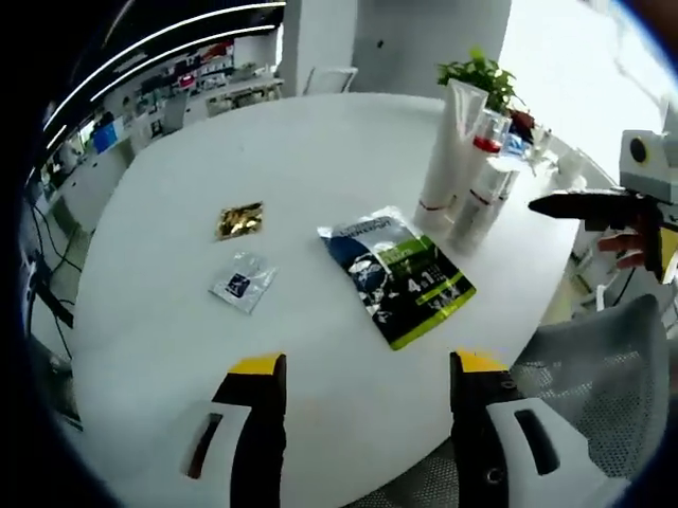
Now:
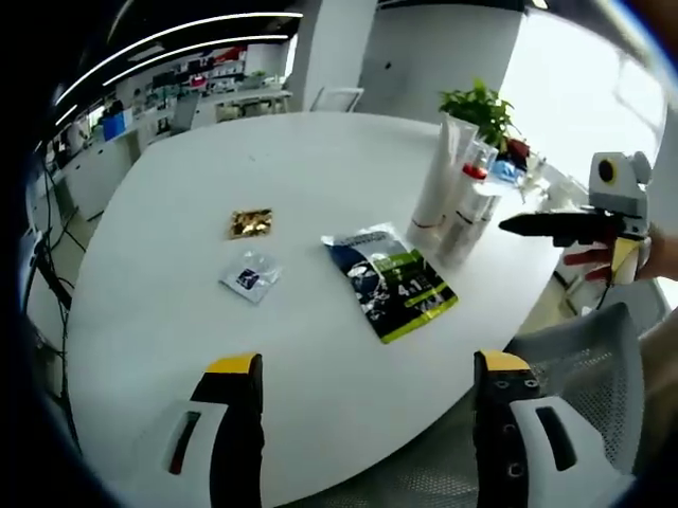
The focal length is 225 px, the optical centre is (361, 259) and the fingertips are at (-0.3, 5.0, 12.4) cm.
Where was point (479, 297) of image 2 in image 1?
[498, 286]
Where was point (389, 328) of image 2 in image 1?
[399, 332]
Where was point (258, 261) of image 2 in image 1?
[249, 263]
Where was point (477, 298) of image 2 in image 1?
[496, 288]
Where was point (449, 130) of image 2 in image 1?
[456, 98]
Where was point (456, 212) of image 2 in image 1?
[469, 191]
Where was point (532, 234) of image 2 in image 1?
[563, 216]
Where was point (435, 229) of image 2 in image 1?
[446, 210]
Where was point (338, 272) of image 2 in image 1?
[338, 269]
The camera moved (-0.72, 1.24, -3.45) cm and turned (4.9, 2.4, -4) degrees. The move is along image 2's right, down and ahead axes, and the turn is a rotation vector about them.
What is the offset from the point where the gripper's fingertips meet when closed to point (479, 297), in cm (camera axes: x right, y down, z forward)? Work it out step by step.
In image 1: (498, 286)
Lens distortion: significant, but it mostly cancels in the depth
With the camera's turn undone = (498, 286) rotated by (-4.9, -2.4, 4) degrees = (485, 314)
Shift in y = 314 - 297 = 17 px
Pixels from centre = 314 - 259 = 55 px
Depth = (focal length * move down - pixels from centre * move ahead) / shift = (225 * 1.24 - 55 * (-3.45)) / 17 = (279 - (-189.75)) / 17 = 468.75 / 17 = 27.6 cm
Right of the camera ≈ 16.2 cm
Down from the camera ≈ 5.3 cm
From the fingertips = (right, down, depth) - fingertips = (16.2, 5.3, 27.6) - (-0.3, 5.0, 12.4) = (16.5, 0.3, 15.2) cm
Would closing now pinch that exact spot? no
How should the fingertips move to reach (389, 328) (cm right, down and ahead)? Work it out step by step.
In image 1: (399, 332)
Lens distortion: small
With the camera's turn undone = (399, 332) rotated by (-4.9, -2.4, 4) degrees = (384, 356)
Shift in y = 356 - 328 = 28 px
Pixels from centre = 356 - 259 = 97 px
Depth = (focal length * move down - pixels from centre * move ahead) / shift = (225 * 1.24 - 97 * (-3.45)) / 28 = (279 - (-334.65)) / 28 = 613.65 / 28 = 21.9 cm
Right of the camera ≈ 2.8 cm
Down from the camera ≈ 7.0 cm
From the fingertips = (right, down, depth) - fingertips = (2.8, 7.0, 21.9) - (-0.3, 5.0, 12.4) = (3.1, 2.0, 9.5) cm
Would closing now pinch that exact spot? no
